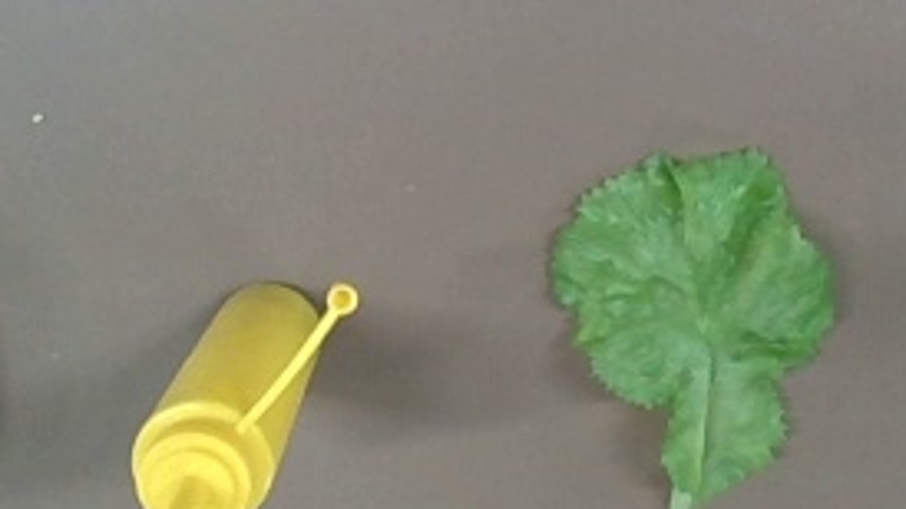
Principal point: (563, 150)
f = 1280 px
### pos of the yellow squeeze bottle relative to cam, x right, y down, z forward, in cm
[-11.8, 10.1, 42.2]

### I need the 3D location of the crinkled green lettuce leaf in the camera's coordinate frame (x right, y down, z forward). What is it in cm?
[5.6, 5.6, 56.2]

